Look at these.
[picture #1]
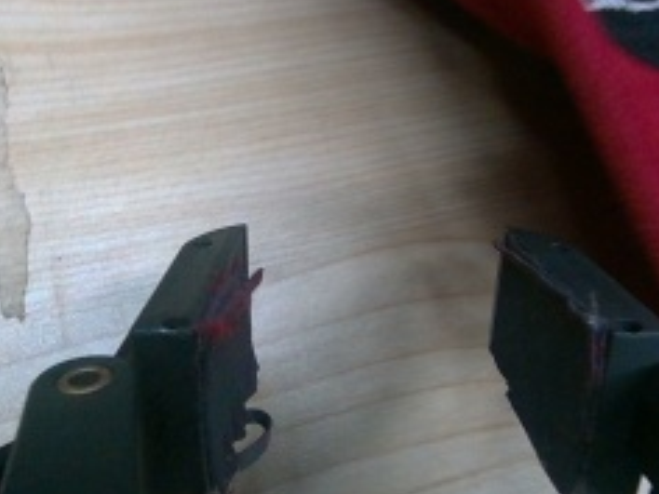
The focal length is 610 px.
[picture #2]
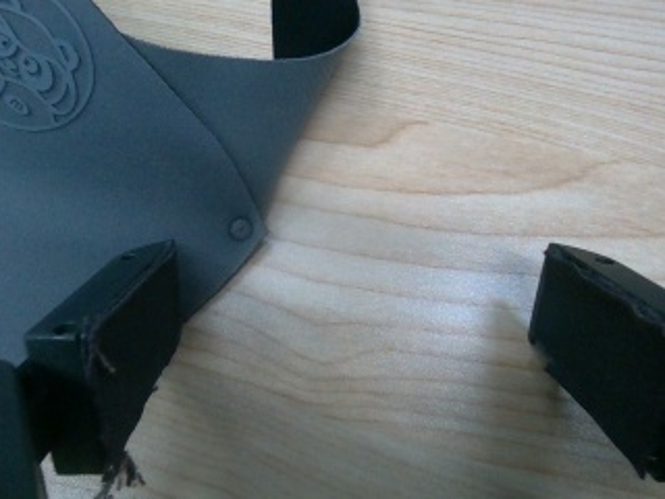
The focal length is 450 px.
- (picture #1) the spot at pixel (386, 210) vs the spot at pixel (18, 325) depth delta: 0.022 m
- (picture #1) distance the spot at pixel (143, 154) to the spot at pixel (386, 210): 0.059 m
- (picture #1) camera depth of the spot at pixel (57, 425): 0.061 m
